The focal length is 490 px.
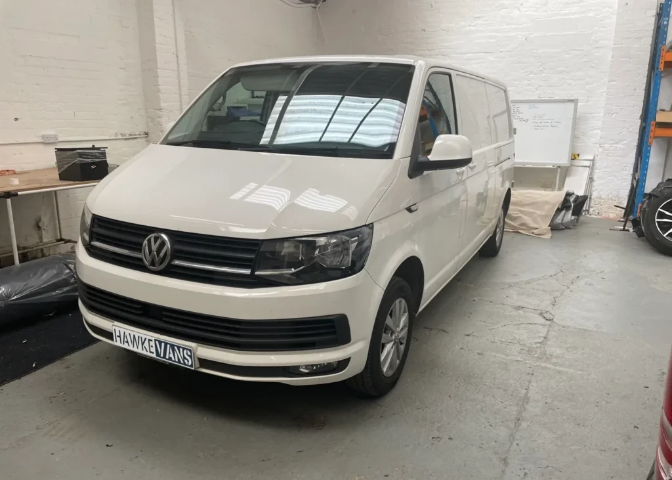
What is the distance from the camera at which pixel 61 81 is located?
15.1 ft

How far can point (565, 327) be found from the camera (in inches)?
135

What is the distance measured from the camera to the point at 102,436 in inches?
87.0

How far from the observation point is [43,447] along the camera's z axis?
2.14m

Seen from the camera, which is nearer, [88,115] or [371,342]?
[371,342]

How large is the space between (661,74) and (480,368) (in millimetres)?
5418

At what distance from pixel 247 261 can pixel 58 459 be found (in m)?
1.17

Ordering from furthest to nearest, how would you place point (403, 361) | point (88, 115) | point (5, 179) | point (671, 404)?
point (88, 115) → point (5, 179) → point (403, 361) → point (671, 404)

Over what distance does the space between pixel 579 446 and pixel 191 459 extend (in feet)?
5.58

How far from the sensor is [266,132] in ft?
8.66

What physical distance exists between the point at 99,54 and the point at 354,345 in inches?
173

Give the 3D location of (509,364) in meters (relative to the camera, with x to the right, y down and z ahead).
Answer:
(1.03, 0.73, 2.91)

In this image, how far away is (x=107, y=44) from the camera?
4977mm

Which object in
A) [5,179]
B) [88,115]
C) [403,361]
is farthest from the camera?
[88,115]

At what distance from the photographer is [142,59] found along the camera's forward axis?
534cm

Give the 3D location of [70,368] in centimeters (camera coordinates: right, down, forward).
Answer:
(-149, 72, 277)

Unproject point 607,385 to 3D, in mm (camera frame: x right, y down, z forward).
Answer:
(1482, 795, 2688)

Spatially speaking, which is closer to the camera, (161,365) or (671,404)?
(671,404)

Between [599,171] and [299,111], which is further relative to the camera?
[599,171]

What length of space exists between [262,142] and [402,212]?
831 mm

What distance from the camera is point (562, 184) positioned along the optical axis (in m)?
7.38

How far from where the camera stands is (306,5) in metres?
8.30

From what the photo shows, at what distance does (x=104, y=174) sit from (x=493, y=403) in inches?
137
